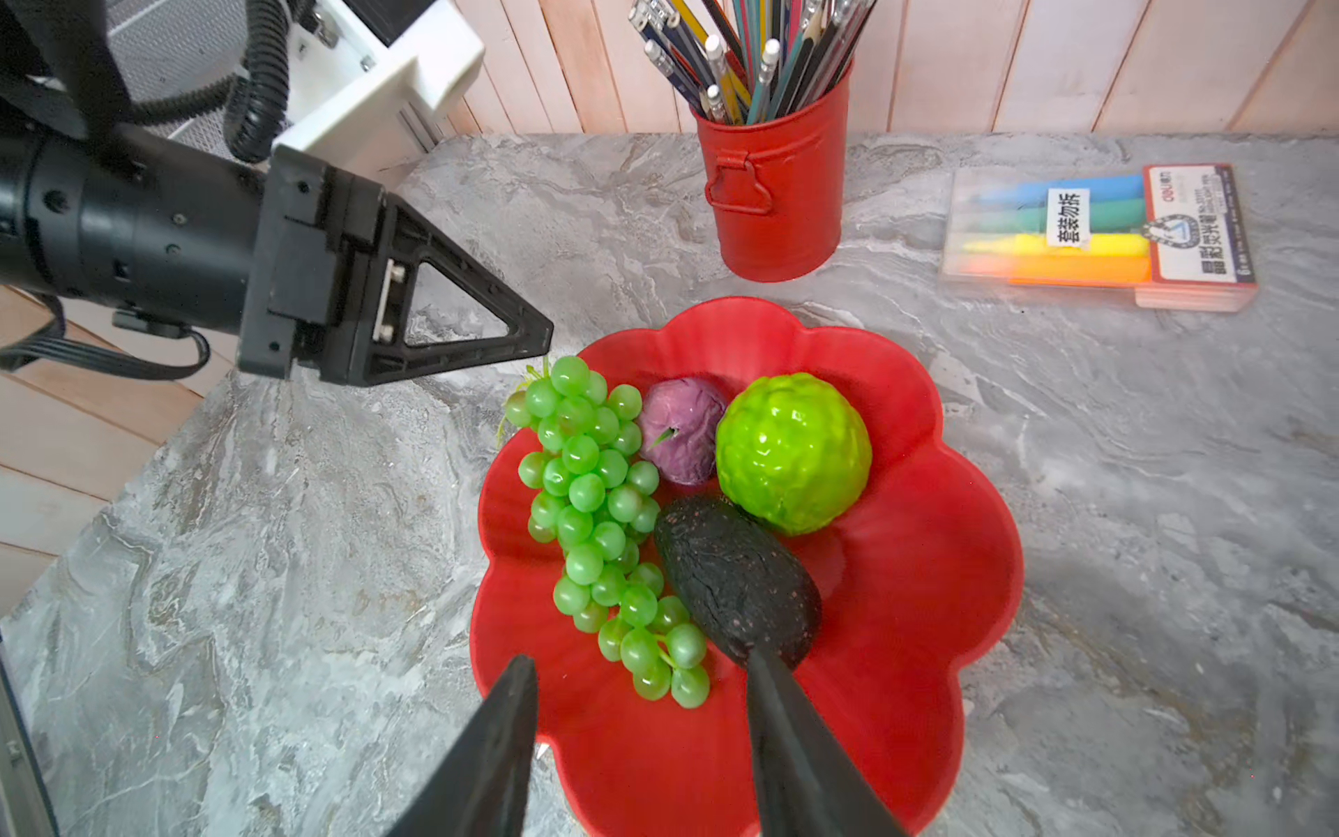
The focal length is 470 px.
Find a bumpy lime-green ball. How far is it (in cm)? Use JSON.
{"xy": [793, 452], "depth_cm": 20.7}
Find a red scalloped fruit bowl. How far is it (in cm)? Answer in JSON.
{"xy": [942, 579], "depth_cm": 19.7}
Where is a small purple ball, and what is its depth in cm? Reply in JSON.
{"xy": [684, 431], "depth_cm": 24.8}
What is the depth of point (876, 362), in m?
0.24
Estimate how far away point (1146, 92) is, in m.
0.33
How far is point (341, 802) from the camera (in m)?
0.26
